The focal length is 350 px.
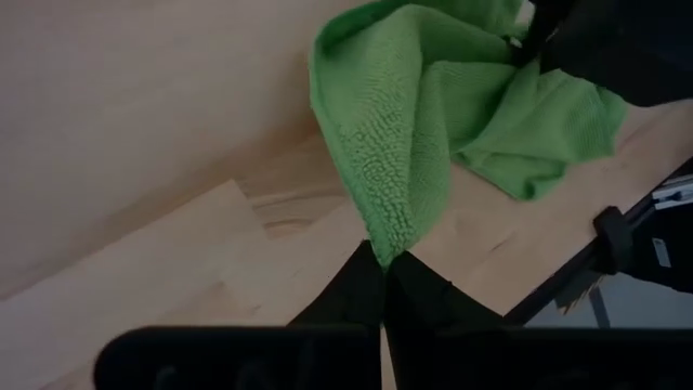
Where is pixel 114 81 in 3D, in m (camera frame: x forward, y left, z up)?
(0.173, 0.117, 0.058)

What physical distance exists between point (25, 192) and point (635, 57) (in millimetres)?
262

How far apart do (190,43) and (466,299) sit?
0.613 feet

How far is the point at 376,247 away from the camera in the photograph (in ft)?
0.31

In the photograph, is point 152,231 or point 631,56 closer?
point 631,56

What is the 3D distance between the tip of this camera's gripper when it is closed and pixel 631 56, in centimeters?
11.3

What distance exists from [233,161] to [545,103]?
22.6 cm

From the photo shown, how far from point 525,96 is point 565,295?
201 mm

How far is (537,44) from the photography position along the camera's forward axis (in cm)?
20.9

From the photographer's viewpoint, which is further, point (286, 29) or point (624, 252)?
point (624, 252)

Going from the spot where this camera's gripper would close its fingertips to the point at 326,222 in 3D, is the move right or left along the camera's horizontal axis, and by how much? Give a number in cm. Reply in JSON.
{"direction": "left", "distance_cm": 2.5}

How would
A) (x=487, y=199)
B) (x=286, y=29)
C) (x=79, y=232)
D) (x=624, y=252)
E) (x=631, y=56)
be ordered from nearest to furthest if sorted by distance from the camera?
1. (x=631, y=56)
2. (x=79, y=232)
3. (x=286, y=29)
4. (x=487, y=199)
5. (x=624, y=252)

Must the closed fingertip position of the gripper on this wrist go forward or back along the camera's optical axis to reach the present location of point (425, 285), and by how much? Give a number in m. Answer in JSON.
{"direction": "back", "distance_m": 0.037}

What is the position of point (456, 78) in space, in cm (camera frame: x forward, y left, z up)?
(20.8, -6.4, 7.2)

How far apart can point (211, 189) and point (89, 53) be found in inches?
3.38

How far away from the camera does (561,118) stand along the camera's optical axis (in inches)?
10.57

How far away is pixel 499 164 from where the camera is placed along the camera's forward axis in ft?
0.88

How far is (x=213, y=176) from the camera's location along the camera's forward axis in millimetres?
196

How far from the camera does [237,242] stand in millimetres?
206

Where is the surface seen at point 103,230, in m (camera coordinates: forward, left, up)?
(0.180, 0.127, -0.016)

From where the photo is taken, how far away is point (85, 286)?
0.18 meters

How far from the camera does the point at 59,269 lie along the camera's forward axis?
0.17 meters

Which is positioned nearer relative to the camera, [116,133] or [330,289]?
[330,289]

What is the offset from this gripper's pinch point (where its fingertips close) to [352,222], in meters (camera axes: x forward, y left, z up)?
(0.121, 0.008, 0.003)

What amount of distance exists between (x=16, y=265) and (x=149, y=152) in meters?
0.08

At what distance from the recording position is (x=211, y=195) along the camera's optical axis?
7.75 inches

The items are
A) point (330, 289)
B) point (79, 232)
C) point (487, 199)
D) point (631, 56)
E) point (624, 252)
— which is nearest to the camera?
point (330, 289)
